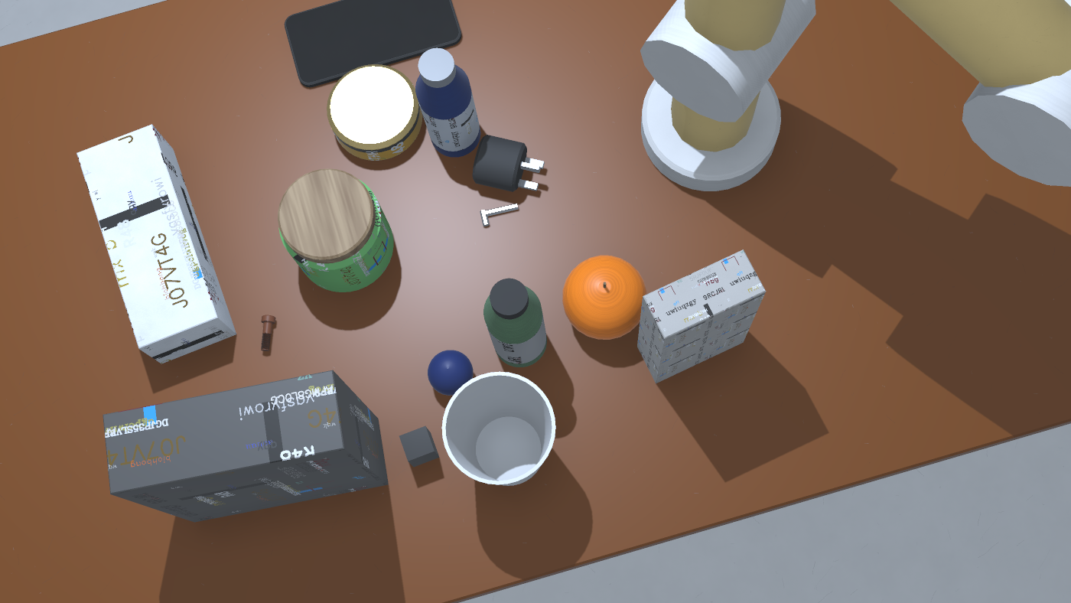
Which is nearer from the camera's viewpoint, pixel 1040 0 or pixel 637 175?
pixel 1040 0

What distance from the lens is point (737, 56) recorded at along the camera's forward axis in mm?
959

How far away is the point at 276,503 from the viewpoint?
110.6cm

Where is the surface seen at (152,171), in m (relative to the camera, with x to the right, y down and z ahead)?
(-0.340, -0.116, 1.144)

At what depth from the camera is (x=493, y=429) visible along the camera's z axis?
3.689 feet

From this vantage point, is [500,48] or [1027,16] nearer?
[1027,16]

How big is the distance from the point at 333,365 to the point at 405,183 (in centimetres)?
18.2

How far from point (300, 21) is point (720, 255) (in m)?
0.459

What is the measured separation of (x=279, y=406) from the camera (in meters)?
0.938

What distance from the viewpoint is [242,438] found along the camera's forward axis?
0.933 meters

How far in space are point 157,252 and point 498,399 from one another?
1.069 feet

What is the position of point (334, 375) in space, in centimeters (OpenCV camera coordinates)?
(-14.8, 5.4, 94.8)

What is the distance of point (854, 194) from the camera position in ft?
3.837

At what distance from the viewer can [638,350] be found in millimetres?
1141

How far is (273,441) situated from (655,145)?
0.443 meters

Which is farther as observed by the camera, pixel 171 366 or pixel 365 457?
pixel 171 366

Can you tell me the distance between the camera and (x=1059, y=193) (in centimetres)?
116.0

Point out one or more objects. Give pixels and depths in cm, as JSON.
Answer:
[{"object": "block", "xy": [418, 446], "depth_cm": 109.3}, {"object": "jar", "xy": [335, 230], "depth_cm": 108.4}]
